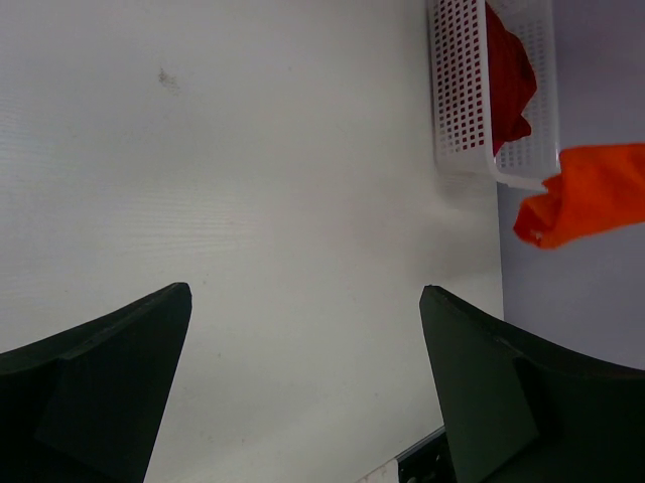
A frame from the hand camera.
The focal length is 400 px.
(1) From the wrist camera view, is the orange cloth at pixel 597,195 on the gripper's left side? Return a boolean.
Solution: False
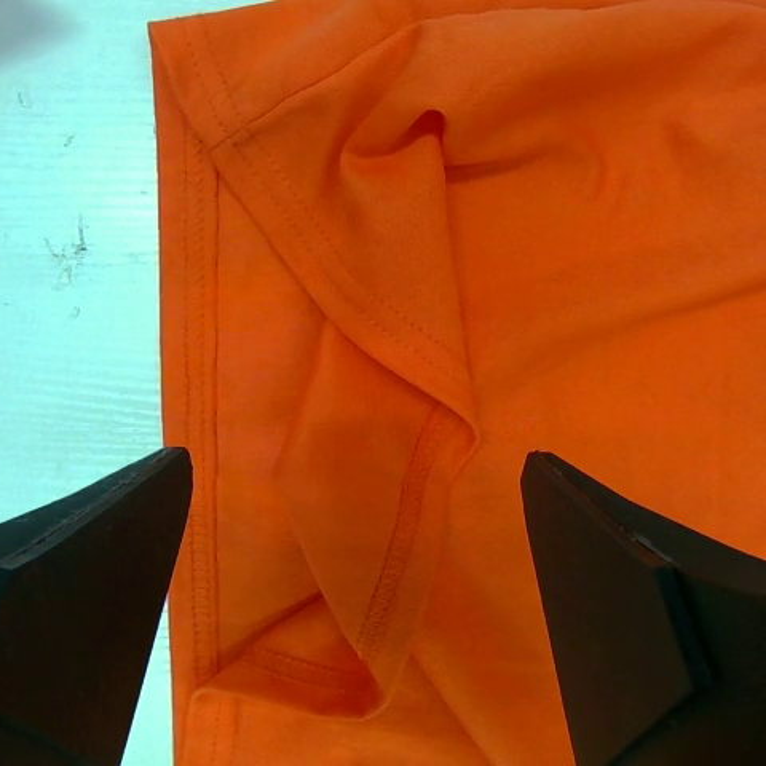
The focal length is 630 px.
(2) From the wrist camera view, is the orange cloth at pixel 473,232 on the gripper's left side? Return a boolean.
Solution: False
